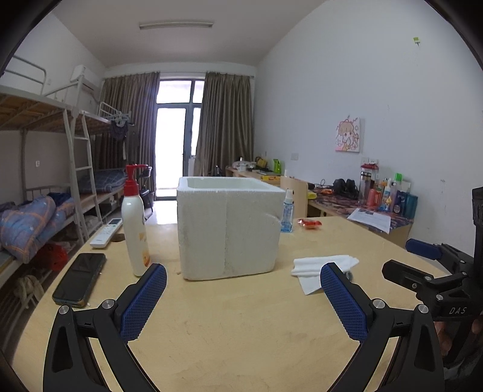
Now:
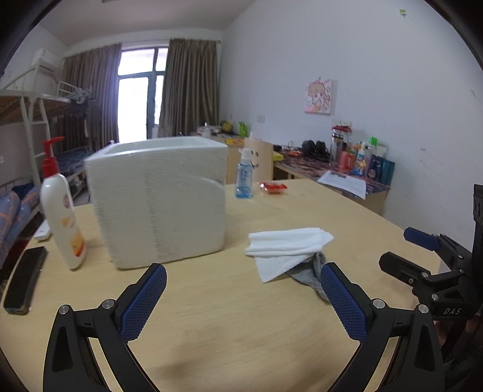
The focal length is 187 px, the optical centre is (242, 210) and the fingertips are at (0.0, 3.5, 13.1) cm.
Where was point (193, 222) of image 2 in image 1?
[255, 247]
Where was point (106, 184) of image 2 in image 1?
[193, 212]
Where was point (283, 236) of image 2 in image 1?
[320, 261]
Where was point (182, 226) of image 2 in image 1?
[247, 250]
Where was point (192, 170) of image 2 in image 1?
[259, 208]
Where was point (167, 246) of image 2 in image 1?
[232, 265]
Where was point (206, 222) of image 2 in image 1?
[264, 248]
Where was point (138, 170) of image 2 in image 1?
[221, 204]
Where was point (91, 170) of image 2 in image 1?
[182, 199]
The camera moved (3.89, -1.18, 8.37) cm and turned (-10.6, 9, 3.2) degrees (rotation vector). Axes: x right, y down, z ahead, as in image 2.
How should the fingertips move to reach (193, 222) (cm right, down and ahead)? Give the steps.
Match in image 1: (255, 247)
Lens distortion: small
With the camera's turn undone = (255, 247) rotated by (10.6, -9, -3.2) degrees = (227, 212)
Shift in x = 227 - 193 = 34 px
Pixels from centre = 227 - 242 = -15 px
Depth = (focal length * move right - pixels from centre * move ahead) / shift = (187 * 3.89 - (-15) * 8.37) / 34 = (727.43 - (-125.55)) / 34 = 852.98 / 34 = 25.1 cm
Right of the camera: about -6.9 cm
Down from the camera: about 1.7 cm
Offset = (right, down, depth) - fingertips = (-6.9, 1.7, 25.1) - (0.0, 3.5, 13.1) = (-6.9, -1.8, 12.0) cm
Would the fingertips close on that exact spot? no
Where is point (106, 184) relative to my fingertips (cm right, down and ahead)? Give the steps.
Match in image 1: (193, 212)
Lens distortion: too large to triangulate
Depth: about 16.5 cm
Right of the camera: about -15.2 cm
Down from the camera: about -2.8 cm
Offset = (right, down, depth) - fingertips = (-15.2, -2.8, 16.5) - (0.0, 3.5, 13.1) = (-15.2, -6.3, 3.4) cm
Would the fingertips close on that exact spot? no
